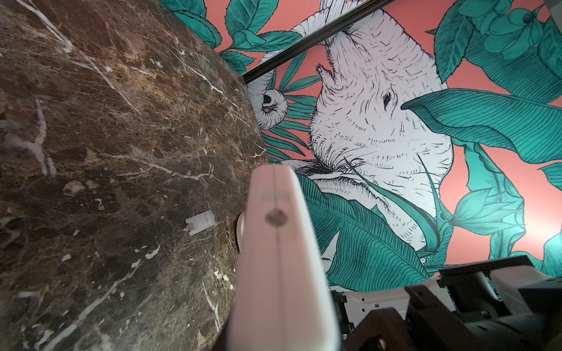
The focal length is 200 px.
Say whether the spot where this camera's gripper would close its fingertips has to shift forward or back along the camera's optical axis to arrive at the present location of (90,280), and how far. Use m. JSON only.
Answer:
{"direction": "forward", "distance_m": 0.084}

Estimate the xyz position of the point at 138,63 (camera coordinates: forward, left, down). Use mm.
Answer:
(313, 216, -157)

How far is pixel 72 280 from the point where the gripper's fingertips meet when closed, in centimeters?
19.0

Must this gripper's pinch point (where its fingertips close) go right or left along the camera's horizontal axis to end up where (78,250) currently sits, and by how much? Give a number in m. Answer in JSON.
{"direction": "left", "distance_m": 0.176}

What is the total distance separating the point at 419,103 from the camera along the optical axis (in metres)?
0.676

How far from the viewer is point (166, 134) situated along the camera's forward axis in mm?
320

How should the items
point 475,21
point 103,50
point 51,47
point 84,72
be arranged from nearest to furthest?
point 51,47
point 84,72
point 103,50
point 475,21

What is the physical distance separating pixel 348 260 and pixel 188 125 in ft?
2.361

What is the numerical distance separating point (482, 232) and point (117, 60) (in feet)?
3.321

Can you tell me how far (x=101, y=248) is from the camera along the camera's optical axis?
193mm

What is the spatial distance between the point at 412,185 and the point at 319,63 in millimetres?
553

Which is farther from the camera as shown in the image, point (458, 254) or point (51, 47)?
point (458, 254)

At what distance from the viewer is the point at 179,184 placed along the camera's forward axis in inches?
12.25

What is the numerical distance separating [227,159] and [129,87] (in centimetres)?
22.9

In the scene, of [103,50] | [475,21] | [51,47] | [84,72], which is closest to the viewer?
[51,47]

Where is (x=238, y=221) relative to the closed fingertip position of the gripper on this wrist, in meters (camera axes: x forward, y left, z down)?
(0.326, 0.076, 0.053)

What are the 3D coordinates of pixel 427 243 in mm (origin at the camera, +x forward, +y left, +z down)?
(682, -527, 241)

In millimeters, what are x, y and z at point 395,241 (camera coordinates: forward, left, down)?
(711, -435, 245)

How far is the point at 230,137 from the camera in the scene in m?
0.522

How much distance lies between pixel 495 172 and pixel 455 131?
163mm

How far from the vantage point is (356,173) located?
0.744 metres

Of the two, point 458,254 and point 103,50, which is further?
point 458,254

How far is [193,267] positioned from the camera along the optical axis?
28.4cm

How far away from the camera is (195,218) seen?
12.46 inches

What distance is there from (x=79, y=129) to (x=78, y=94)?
4.1 centimetres

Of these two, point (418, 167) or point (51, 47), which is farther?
point (418, 167)

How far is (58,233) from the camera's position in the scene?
0.553 ft
